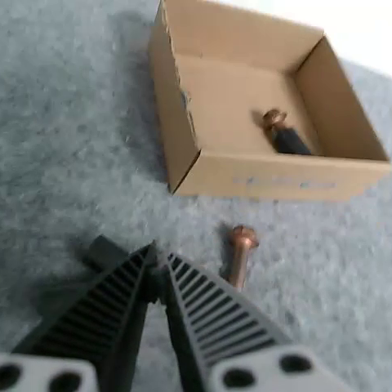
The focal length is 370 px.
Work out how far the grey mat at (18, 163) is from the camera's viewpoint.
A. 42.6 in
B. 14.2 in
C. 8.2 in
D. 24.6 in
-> C
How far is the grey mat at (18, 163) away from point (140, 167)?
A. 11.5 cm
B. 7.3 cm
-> B
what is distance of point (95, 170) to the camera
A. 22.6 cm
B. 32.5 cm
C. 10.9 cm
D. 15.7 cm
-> A
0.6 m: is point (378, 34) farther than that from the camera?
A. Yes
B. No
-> B
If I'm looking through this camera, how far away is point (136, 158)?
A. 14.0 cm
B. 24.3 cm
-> B
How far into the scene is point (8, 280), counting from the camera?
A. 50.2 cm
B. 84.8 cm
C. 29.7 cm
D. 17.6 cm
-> D
